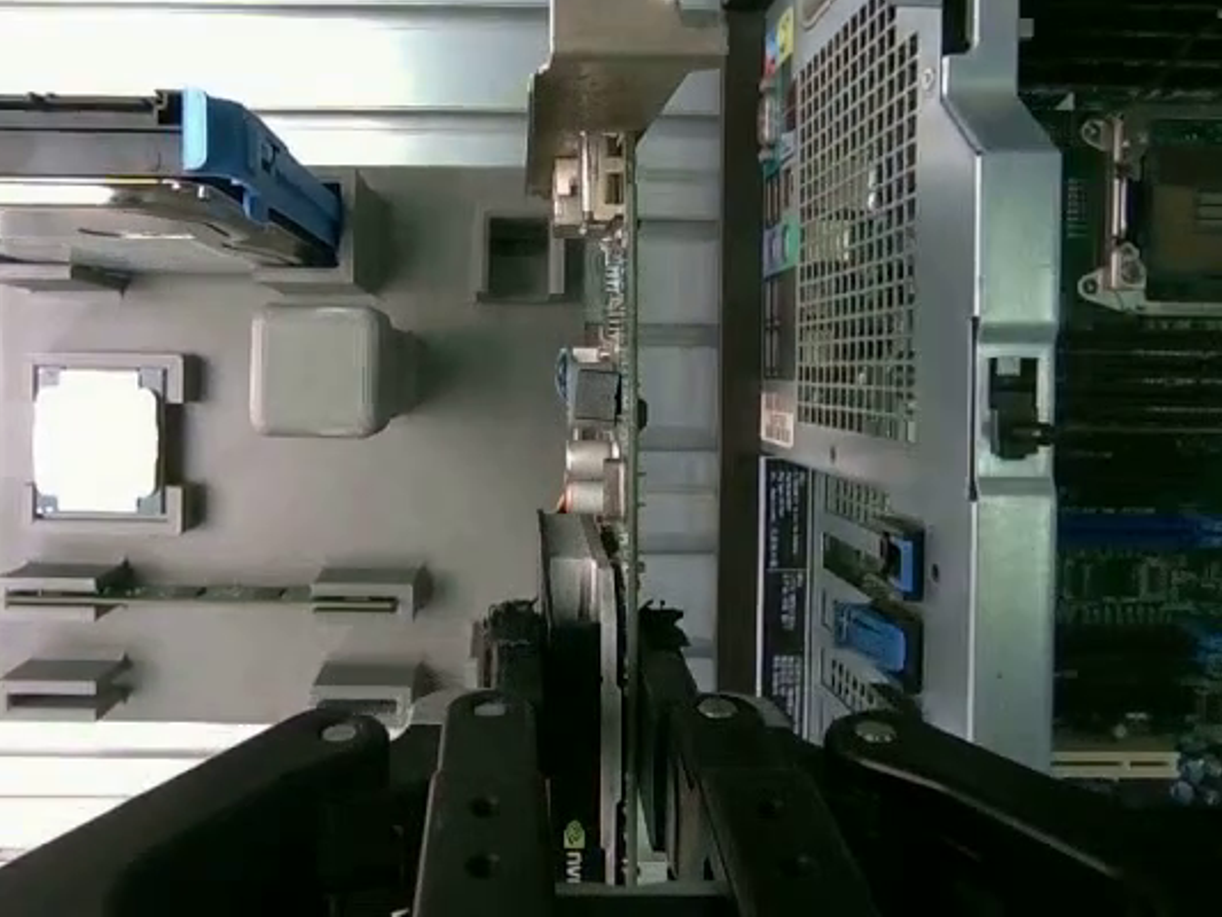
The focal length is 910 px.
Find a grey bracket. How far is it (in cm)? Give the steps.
Location: (49, 688)
Edges: (63, 658), (64, 717)
Size in pixels = √((64 - 63)² + (717 - 658)²) = 59 px
True size ≈ 2.2 cm
Depth = focal length × true size / size in pixels = 910 × 2.2 / 59 = 33.9 cm
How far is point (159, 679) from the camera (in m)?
0.336
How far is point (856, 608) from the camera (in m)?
0.218
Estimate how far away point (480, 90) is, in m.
0.340
